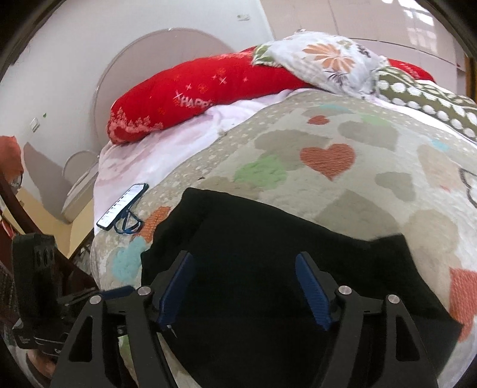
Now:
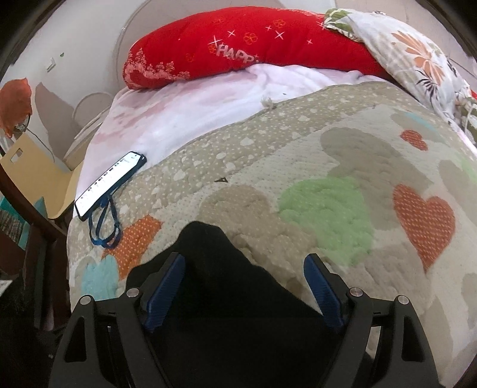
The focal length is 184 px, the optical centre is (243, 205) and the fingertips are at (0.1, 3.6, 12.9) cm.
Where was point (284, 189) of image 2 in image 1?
[235, 171]
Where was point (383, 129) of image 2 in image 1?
[295, 123]
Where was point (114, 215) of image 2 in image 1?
[135, 217]
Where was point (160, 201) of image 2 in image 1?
[167, 198]
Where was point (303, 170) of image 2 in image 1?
[245, 160]
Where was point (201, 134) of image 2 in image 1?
[183, 161]
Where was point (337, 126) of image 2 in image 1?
[264, 133]
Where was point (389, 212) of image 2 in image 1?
[298, 162]
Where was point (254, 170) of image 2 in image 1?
[218, 168]
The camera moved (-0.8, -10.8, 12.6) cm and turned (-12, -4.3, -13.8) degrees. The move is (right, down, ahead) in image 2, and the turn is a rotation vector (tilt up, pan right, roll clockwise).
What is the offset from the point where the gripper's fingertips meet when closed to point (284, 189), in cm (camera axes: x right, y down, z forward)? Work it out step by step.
Match in image 1: (235, 171)
Lens distortion: small
Without the rotation = (235, 171) rotated by (12, 4.3, 13.8) degrees = (262, 130)
Shift in y = 130 - 189 = -59 px
Pixels from centre = 130 - 205 = -75 px
Depth = (focal length * move down - pixels from centre * move ahead) / shift = (184 * (-10.8) - (-75) * 12.6) / (-59) = (-1987.2 - (-945)) / (-59) = -1042.2 / (-59) = 17.7 cm
Right of the camera = (x - centre x) * depth / focal length = (284 - 243) * 17.7 / 184 = 3.9 cm
Down from the camera = (y - centre y) * depth / focal length = (189 - 205) * 17.7 / 184 = -1.5 cm
Offset = (right, down, depth) - fingertips = (3.9, -1.5, 17.7) - (0.1, 3.6, 12.9) = (3.8, -5.1, 4.8) cm
Would closing now pinch that exact spot? no
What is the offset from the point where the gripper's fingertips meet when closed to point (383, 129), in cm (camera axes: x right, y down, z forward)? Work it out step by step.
Match in image 1: (295, 123)
Lens distortion: too large to triangulate
Estimated depth ~ 18.6 cm
Right of the camera ~ 19.7 cm
Down from the camera ~ -10.7 cm
Offset = (right, down, depth) - fingertips = (19.7, -10.7, 18.6) - (0.1, 3.6, 12.9) = (19.6, -14.3, 5.7) cm
Would closing now pinch that exact spot? no
